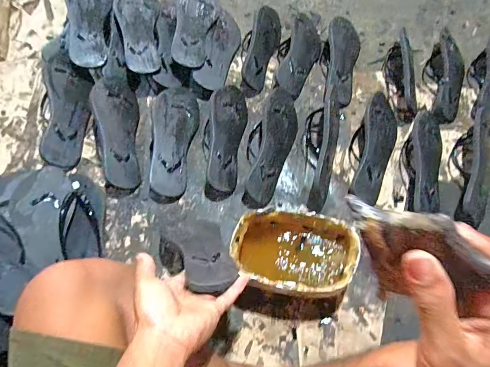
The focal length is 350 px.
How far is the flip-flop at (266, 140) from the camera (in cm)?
69.5
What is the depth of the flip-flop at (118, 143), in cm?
68.0
